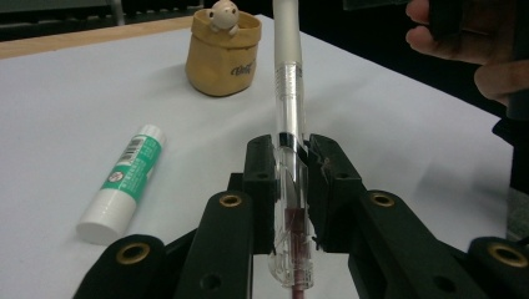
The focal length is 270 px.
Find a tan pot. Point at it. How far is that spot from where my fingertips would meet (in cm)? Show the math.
Where the fingertips would meet: pixel (289, 165), depth: about 11.2 cm
Tan pot: pixel (221, 65), depth: about 28.7 cm
Ahead = object depth - fingertip depth = 28.7 - 11.2 = 17.5 cm
Right of the fingertips: about -5.5 cm
Down from the fingertips: about -9.6 cm
Straight-line distance = sqrt(ahead^2 + right^2 + down^2) = sqrt(17.5^2 + (-5.5)^2 + (-9.6)^2) = 20.7 cm
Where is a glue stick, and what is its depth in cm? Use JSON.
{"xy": [105, 219], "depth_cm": 15.6}
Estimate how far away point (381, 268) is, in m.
0.054
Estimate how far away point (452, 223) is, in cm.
23.0
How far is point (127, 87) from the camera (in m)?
0.300
